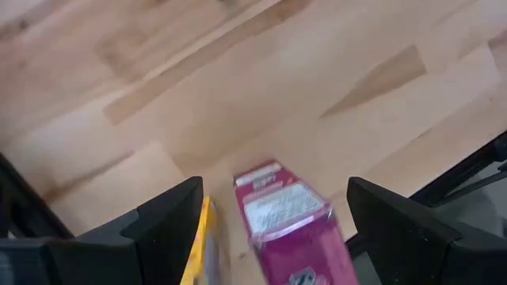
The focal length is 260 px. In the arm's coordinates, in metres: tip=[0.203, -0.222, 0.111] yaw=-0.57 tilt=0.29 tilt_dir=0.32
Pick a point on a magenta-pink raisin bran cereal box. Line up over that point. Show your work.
Magenta-pink raisin bran cereal box: pixel (289, 226)
Spot straight below the gripper: (241, 148)
Offset right in the image ≈ 0.007 m
Offset up in the image ≈ -0.019 m
Image right, in the arm's axes = (cos(yaw), sin(yaw)) = (cos(-0.57), sin(-0.57)) = (0.842, -0.540)
Image up, in the arm's axes = (-sin(yaw), cos(yaw)) = (0.540, 0.842)
Move = offset right * image right + offset up * image up = 0.007 * (0.842, -0.540) + (-0.019) * (0.540, 0.842) = (-0.004, -0.020) m
Goal = tip + move = (0.203, -0.222) + (-0.004, -0.020) = (0.199, -0.242) m
Distance to move = sqrt((-0.004)^2 + (-0.020)^2) = 0.02040 m
Already lined up (within 0.02 m)? 0.02040 >= 0.02, so no
